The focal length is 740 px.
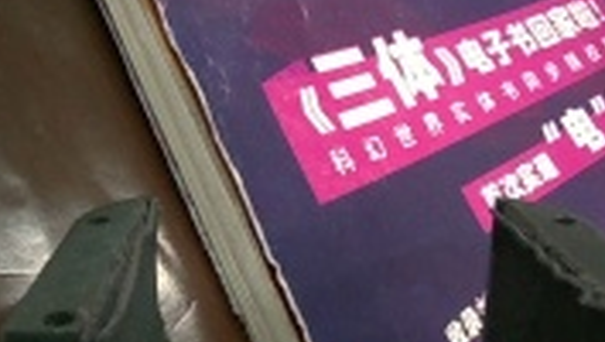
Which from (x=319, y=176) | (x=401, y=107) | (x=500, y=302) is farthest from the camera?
(x=401, y=107)

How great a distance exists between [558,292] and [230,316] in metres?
0.053

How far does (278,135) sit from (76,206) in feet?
0.116

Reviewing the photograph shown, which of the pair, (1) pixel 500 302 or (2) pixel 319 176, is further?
(2) pixel 319 176

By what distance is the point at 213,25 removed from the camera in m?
0.129

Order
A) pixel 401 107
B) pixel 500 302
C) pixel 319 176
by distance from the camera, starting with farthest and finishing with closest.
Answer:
pixel 401 107
pixel 319 176
pixel 500 302

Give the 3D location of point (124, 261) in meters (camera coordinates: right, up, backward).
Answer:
(-0.019, -0.010, -0.078)

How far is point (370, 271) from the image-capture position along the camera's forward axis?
0.122m

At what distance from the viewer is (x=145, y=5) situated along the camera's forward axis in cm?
12.4

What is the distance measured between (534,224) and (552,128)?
0.279 ft

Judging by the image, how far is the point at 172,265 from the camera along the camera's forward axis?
117 millimetres

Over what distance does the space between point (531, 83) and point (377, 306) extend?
0.082 m

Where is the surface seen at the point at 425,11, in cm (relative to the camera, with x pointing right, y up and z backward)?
(2.8, 3.6, -17.1)

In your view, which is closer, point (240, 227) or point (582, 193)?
point (240, 227)

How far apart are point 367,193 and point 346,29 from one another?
0.039 metres

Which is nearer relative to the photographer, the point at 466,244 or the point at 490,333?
the point at 490,333

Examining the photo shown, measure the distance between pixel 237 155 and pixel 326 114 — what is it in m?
0.025

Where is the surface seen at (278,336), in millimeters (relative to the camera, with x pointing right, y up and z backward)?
(-4, -25, -110)

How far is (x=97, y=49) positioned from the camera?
13.0 cm

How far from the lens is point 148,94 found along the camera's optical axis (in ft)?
0.408

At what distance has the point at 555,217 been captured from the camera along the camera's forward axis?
9.6 cm

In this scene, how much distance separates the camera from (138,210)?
0.291ft

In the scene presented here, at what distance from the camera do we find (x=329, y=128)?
0.441 feet
